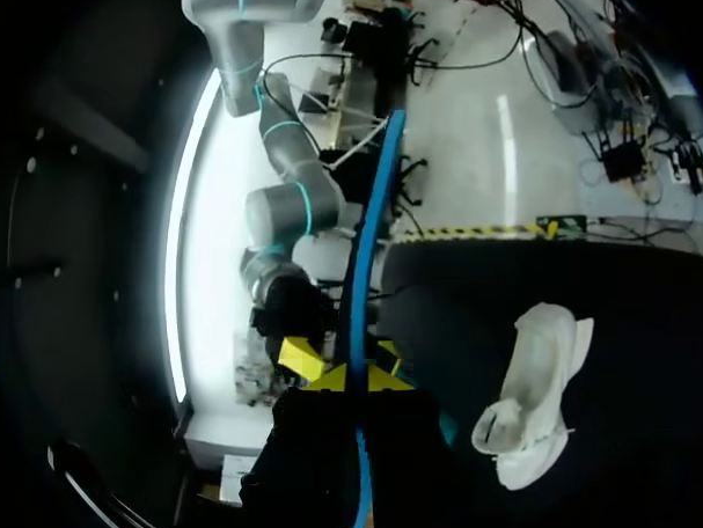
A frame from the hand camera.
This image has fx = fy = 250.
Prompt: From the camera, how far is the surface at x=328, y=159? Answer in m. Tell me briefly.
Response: Somewhere near 1.74 metres.

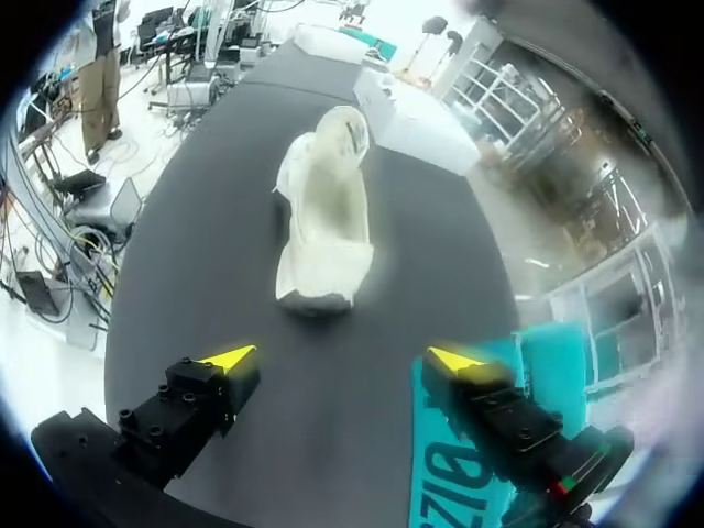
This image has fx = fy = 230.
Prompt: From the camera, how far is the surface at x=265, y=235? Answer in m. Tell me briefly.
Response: Somewhere near 0.28 metres.

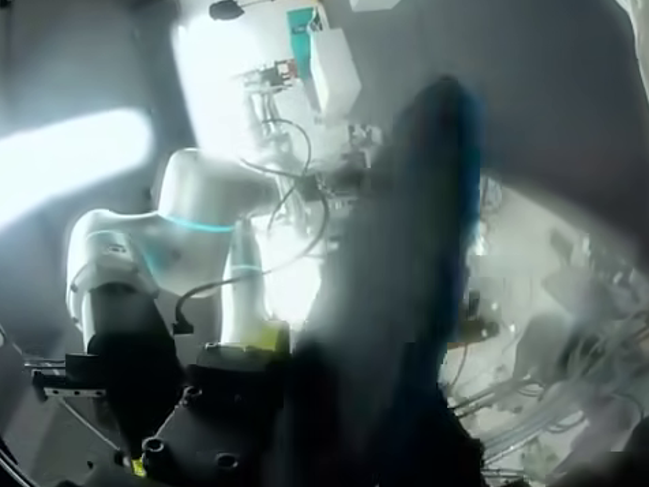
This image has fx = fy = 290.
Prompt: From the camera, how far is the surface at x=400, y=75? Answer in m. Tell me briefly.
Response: Somewhere near 0.65 metres.

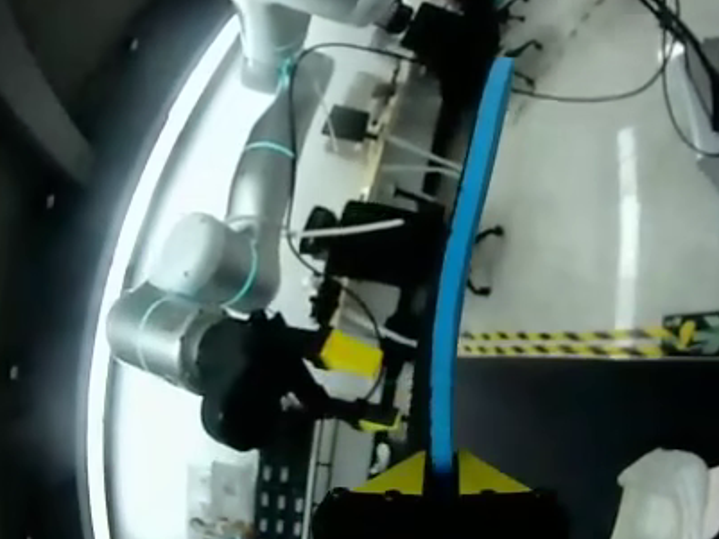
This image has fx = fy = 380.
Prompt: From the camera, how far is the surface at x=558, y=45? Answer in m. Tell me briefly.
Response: Somewhere near 2.02 metres.

